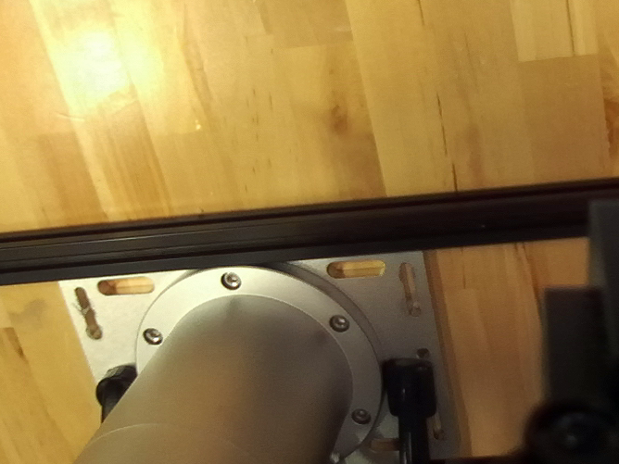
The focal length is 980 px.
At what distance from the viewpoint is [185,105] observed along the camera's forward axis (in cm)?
47.4

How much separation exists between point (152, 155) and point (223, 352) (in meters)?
0.11

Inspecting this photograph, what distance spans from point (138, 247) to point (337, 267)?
96mm

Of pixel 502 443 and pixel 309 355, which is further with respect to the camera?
pixel 502 443

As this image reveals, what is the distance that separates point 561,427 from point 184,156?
1.304 feet

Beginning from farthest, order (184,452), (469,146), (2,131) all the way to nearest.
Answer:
(2,131)
(469,146)
(184,452)

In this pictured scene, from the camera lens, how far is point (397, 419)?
19.57 inches

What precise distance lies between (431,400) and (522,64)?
18.2 cm

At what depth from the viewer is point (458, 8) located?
0.42 m

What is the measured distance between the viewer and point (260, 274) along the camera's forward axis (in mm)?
490

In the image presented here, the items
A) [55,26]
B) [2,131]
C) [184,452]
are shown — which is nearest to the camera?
[184,452]

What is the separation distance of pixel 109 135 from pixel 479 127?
0.572ft

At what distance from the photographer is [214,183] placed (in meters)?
0.49

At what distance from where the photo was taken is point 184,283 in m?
0.51

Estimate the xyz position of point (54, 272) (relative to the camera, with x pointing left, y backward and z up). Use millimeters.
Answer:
(121, -518, -20)

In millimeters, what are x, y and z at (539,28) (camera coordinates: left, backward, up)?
(-98, -413, 88)

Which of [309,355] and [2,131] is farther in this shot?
[2,131]

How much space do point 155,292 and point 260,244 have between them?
64mm

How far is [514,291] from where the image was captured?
0.47 meters

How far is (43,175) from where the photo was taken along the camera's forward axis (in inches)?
20.04

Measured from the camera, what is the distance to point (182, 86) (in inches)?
18.49

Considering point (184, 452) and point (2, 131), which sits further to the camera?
point (2, 131)

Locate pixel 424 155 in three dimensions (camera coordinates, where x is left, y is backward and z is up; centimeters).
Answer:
(-5.3, -45.2, 3.5)
